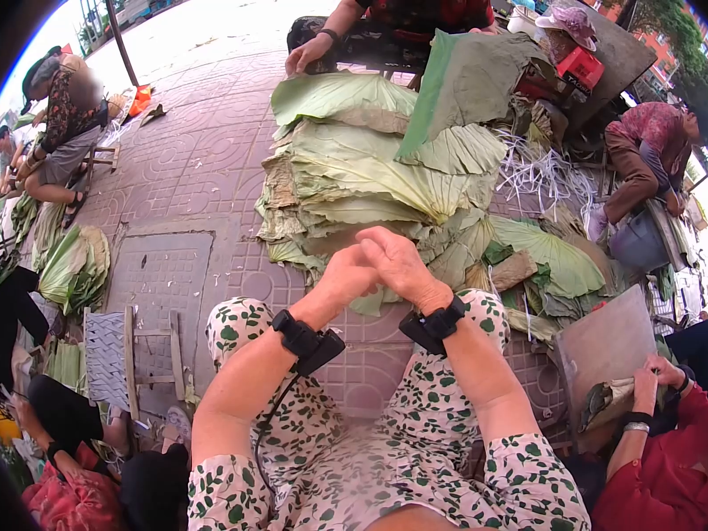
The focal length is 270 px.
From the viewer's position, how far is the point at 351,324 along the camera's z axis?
29.05 inches

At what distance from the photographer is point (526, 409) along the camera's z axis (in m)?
0.26

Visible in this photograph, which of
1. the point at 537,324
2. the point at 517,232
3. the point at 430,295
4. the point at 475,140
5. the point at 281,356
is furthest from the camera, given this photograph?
the point at 517,232

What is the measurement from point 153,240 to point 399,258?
0.95 m

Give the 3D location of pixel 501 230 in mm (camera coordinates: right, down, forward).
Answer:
(541, -134, 903)

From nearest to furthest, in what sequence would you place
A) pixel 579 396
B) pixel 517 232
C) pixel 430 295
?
pixel 430 295 < pixel 579 396 < pixel 517 232

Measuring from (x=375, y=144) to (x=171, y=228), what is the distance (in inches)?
31.24

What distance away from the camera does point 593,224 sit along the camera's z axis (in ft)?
3.06

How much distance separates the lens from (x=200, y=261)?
0.79 meters

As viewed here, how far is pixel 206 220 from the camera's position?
33.51 inches

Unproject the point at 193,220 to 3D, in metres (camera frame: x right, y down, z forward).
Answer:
(-0.578, -0.164, 0.851)

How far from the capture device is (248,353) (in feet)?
0.91

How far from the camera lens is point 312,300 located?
1.017ft

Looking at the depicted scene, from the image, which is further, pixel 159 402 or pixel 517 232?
pixel 517 232

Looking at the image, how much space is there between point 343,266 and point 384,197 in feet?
0.70

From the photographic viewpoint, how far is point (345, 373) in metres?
0.69

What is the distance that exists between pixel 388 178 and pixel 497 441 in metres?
0.46

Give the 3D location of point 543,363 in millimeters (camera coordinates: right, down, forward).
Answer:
(640, 330, 723)

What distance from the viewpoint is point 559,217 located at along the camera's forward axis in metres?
0.96

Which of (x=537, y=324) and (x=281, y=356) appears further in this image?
(x=537, y=324)

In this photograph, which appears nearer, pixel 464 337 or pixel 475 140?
pixel 464 337

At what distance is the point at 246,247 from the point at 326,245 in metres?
0.34

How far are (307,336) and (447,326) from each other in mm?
169
